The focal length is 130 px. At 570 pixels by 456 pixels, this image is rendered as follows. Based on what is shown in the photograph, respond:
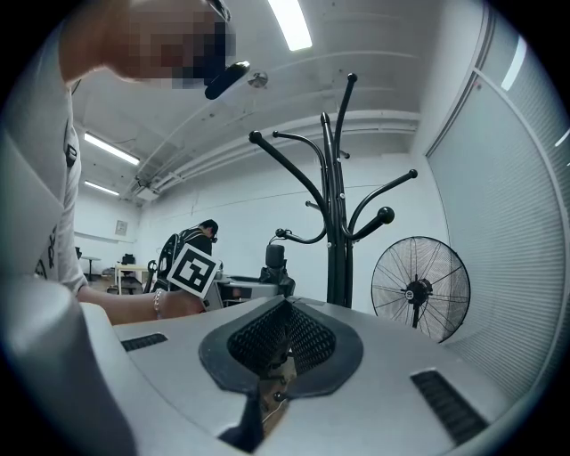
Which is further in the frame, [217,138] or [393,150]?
[217,138]

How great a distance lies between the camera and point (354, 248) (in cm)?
133.3

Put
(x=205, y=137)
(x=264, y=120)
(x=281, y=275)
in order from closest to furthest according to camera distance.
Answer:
(x=281, y=275) → (x=264, y=120) → (x=205, y=137)

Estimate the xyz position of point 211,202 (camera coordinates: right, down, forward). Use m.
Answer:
(-1.345, -0.451, 2.219)

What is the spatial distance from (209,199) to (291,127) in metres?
1.847

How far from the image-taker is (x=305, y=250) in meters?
1.496

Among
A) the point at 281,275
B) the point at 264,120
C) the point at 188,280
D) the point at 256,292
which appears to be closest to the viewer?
the point at 188,280

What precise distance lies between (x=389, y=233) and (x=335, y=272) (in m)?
1.412

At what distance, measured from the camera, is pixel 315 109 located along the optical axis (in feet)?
5.188

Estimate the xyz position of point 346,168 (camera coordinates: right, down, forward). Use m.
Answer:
(0.777, -0.768, 1.589)

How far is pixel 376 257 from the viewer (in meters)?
1.225

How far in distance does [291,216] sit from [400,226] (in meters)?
1.258

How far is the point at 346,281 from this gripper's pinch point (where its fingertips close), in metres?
0.185

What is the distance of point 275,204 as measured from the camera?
177.0 cm

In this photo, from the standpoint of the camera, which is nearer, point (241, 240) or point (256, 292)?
point (256, 292)

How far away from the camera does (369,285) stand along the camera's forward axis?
1.182 metres

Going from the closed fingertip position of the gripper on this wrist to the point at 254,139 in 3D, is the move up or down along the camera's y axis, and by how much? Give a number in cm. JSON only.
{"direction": "up", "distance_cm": 19.2}

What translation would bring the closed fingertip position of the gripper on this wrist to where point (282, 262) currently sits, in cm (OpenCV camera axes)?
(-0.1, 2.4, 18.6)

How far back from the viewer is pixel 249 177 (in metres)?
2.053

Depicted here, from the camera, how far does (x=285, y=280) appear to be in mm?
271

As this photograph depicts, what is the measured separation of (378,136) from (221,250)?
2903 mm

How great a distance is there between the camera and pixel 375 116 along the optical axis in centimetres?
102.9

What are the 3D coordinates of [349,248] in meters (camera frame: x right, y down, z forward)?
(0.123, 0.041, 0.247)

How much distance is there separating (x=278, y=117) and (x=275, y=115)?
0.161 ft

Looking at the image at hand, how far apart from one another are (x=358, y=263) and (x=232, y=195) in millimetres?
2014

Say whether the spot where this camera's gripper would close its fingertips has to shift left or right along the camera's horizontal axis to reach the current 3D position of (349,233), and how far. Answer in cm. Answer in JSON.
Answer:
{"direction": "right", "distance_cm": 12.1}

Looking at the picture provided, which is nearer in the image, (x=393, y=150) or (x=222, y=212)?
(x=393, y=150)
